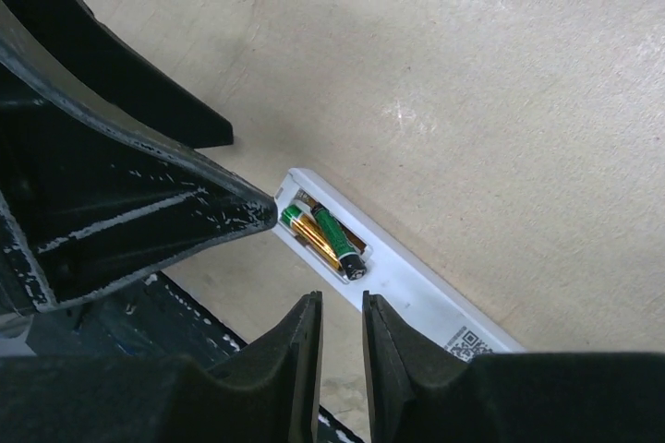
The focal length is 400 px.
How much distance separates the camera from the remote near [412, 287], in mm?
185mm
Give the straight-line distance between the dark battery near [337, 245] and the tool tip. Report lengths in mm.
48mm
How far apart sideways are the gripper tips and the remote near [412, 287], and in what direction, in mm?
right by 32mm
